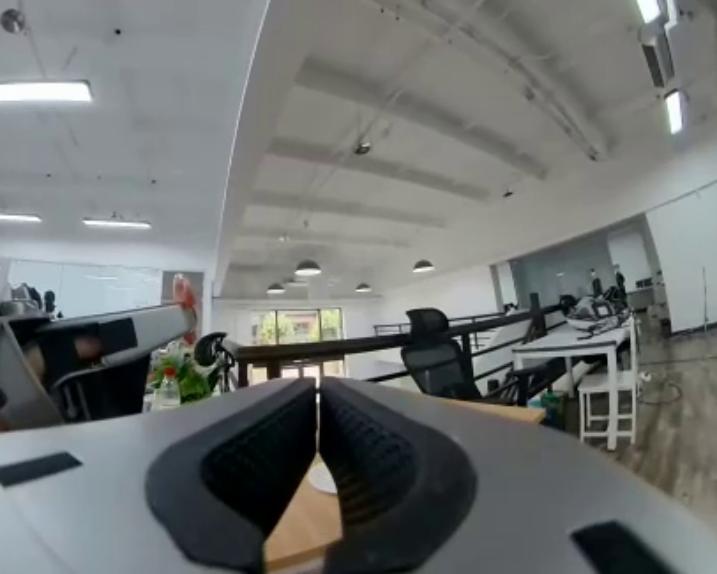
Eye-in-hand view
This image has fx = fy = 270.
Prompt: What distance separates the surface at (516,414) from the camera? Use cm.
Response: approximately 81 cm

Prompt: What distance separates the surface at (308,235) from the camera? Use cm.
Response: approximately 657 cm

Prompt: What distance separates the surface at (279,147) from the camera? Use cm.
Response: approximately 353 cm

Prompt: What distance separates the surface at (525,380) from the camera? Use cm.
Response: approximately 142 cm

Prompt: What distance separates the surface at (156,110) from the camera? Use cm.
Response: approximately 230 cm

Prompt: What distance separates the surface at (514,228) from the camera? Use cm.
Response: approximately 565 cm

